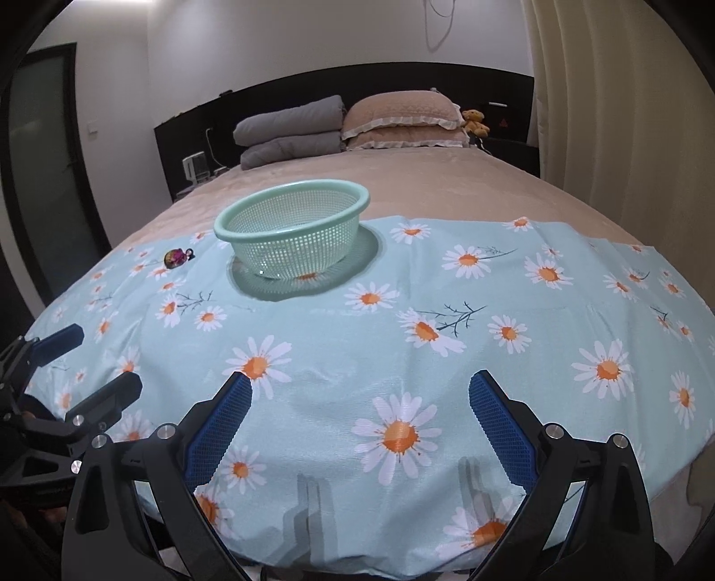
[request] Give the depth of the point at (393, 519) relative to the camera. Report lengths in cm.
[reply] Looks like 12.1 cm.
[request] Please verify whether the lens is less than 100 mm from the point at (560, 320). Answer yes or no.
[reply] no
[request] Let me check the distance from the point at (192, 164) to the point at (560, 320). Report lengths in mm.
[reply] roughly 2085 mm
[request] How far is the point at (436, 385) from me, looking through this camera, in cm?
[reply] Its depth is about 18.5 cm.
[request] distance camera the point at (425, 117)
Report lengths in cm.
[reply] Approximately 119.1 cm.
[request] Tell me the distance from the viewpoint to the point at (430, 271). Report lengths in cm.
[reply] Approximately 31.2 cm.
